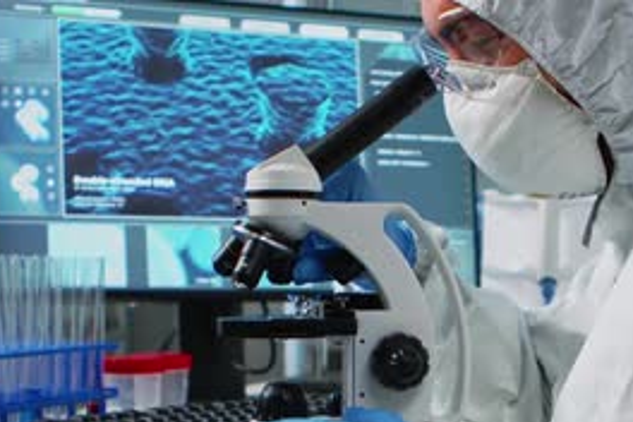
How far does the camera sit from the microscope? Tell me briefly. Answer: Approximately 1.88 meters.
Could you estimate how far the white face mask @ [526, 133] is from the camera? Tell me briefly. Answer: About 1.93 meters from the camera.
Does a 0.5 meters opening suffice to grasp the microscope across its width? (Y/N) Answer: Y.
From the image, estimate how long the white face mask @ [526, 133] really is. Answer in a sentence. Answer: I'd put the white face mask @ [526, 133] at 0.18 meters.
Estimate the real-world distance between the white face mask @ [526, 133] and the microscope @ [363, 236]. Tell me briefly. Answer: Estimated: 0.18 meters.
